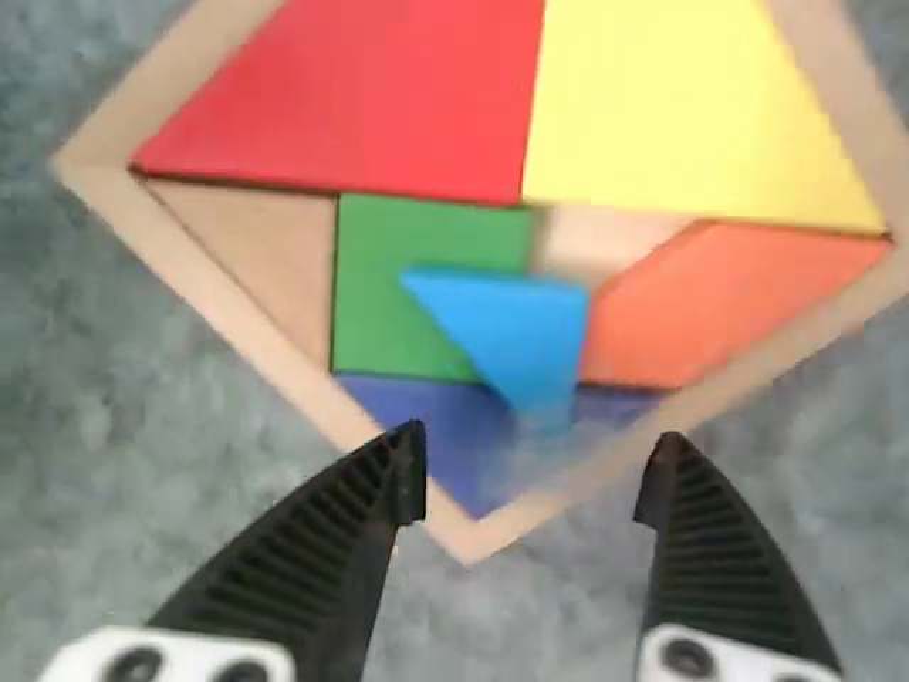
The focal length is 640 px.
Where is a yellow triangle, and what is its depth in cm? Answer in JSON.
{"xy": [676, 105], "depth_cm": 11.6}
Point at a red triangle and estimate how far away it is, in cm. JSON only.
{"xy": [364, 95], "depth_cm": 11.4}
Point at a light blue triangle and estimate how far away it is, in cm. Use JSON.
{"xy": [519, 327], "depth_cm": 13.0}
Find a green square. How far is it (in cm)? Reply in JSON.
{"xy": [387, 334], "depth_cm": 13.4}
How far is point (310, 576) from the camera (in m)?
0.088
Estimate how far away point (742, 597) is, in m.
0.084
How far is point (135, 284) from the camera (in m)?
0.138
